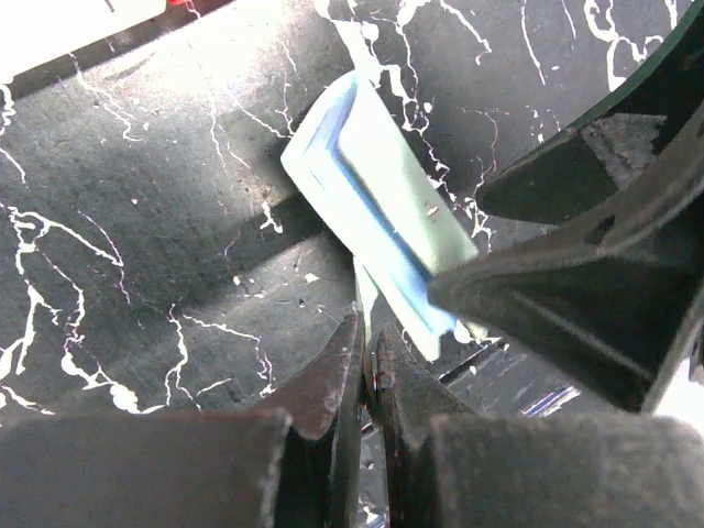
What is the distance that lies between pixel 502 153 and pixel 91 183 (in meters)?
0.192

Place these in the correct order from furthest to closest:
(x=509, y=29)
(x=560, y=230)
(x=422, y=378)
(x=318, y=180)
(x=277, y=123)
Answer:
(x=509, y=29) → (x=277, y=123) → (x=318, y=180) → (x=560, y=230) → (x=422, y=378)

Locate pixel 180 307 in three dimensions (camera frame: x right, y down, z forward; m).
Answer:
(-0.074, 0.019, 0.210)

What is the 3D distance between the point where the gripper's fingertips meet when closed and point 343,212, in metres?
0.039

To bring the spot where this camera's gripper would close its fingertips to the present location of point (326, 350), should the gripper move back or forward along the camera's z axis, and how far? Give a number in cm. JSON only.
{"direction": "back", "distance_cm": 3.7}

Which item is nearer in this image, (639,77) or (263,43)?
(639,77)

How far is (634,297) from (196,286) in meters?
0.168

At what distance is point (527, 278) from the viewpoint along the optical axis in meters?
0.138

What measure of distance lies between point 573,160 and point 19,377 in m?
0.232

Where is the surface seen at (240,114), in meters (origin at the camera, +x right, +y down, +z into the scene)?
(-0.045, -0.061, 0.197)

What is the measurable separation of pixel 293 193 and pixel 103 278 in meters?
0.085

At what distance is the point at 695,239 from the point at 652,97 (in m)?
0.069

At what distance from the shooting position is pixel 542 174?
182 millimetres

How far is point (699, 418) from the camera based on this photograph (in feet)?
1.353

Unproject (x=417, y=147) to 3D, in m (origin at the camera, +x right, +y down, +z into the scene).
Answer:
(0.032, -0.056, 0.230)

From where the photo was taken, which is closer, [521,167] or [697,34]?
[697,34]

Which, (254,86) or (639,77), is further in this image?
(254,86)

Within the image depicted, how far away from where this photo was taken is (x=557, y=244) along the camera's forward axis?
0.408 ft

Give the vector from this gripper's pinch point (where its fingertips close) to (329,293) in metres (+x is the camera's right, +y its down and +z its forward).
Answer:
(-0.017, -0.005, 0.086)

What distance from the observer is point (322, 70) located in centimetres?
20.4

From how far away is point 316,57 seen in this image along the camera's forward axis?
0.201 m

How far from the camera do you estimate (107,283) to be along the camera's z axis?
0.645 feet

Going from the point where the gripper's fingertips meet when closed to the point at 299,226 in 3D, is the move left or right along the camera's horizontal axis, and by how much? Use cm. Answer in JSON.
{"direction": "left", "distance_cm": 2.9}

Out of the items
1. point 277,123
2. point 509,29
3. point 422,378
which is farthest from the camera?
point 509,29

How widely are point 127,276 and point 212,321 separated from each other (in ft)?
0.133

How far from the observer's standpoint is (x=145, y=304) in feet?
0.671

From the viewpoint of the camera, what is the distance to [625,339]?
0.421 ft
